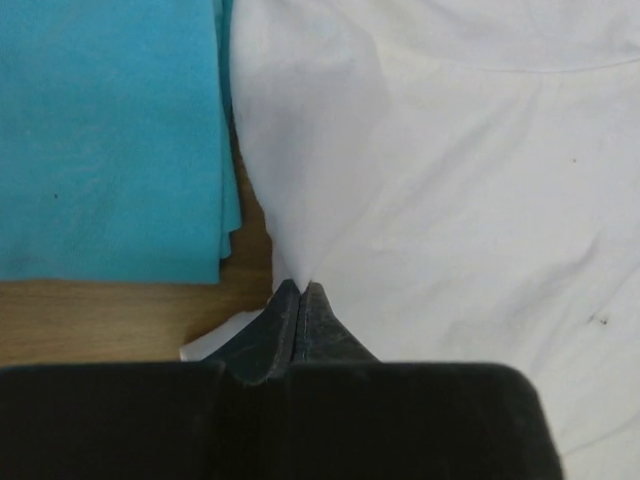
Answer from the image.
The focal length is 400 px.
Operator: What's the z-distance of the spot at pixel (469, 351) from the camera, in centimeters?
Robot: 21
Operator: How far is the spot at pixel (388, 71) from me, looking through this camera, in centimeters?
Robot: 17
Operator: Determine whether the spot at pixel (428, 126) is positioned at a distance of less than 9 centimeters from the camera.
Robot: No
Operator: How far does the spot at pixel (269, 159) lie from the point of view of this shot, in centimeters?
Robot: 16
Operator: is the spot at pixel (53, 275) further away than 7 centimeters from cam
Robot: Yes
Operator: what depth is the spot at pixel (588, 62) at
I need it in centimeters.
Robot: 19
